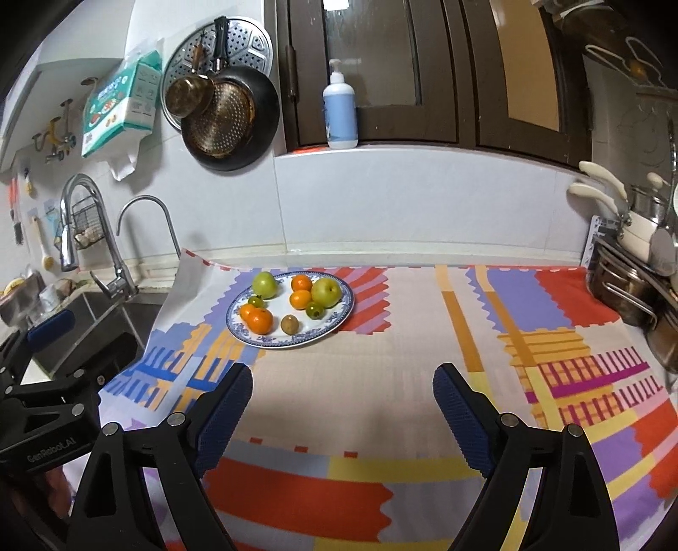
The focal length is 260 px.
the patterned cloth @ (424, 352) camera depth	330 millimeters
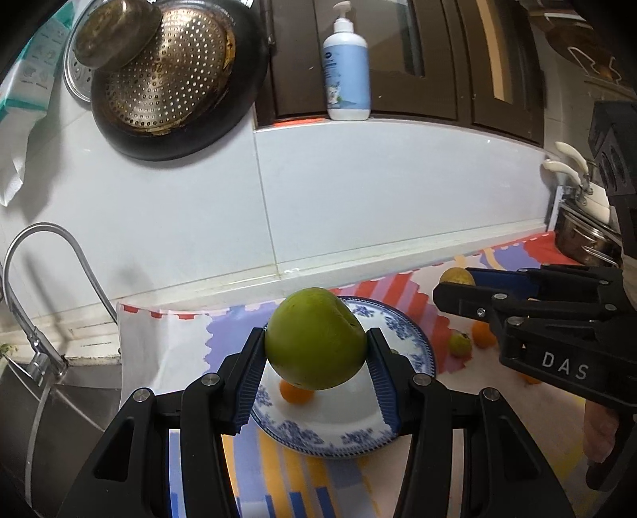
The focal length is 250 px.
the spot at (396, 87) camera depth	300 millimeters
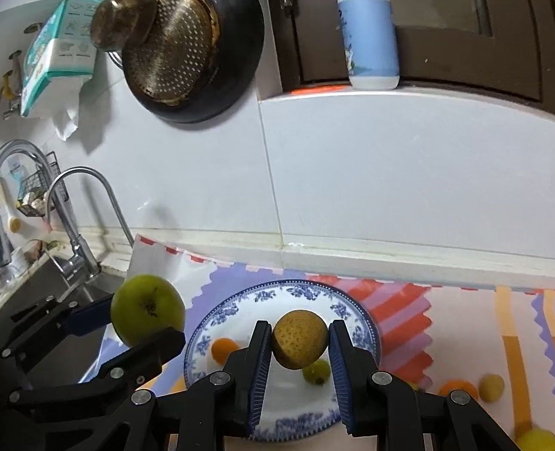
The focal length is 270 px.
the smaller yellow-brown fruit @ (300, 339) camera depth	101 millimeters
